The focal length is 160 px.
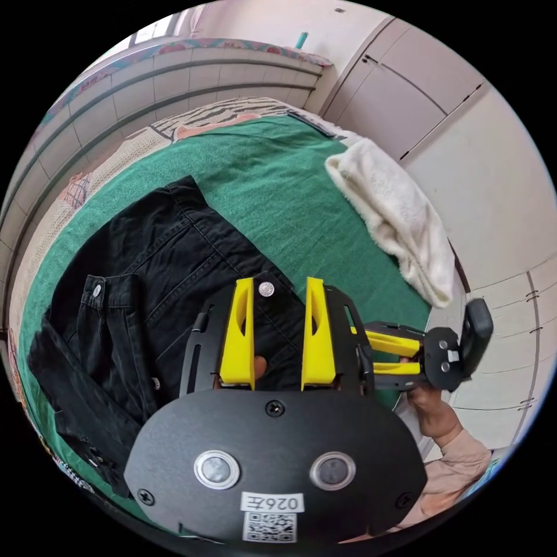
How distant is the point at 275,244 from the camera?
0.25 metres

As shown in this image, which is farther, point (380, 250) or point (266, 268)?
point (380, 250)

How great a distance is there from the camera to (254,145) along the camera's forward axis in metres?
0.29

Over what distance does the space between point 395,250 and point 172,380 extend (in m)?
0.48

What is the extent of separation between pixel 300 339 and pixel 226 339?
143 mm

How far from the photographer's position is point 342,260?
0.28 m

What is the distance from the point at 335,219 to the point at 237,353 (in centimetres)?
31.2

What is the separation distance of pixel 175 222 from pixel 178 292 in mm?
103

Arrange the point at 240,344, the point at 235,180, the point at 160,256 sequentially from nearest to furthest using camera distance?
the point at 240,344 → the point at 160,256 → the point at 235,180

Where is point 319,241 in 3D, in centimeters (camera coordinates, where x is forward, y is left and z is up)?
(27.8, -6.9, 7.7)

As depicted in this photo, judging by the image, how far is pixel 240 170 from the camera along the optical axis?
0.27m

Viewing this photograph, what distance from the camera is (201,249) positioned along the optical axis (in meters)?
0.19

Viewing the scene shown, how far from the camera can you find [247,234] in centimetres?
24.1

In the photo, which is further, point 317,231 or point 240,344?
point 317,231

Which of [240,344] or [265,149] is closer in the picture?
[240,344]

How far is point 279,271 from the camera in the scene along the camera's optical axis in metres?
0.22

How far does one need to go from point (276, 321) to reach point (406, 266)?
13.53 inches

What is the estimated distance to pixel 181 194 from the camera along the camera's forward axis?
0.20 meters

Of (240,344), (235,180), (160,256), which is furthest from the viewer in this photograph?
(235,180)

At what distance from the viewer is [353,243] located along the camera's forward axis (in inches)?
11.90

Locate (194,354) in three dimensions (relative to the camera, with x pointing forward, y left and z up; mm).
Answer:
(69, 42, -35)

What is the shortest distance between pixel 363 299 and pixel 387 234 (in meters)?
0.18

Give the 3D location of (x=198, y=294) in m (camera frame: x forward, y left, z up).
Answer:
(0.179, 0.098, -0.012)
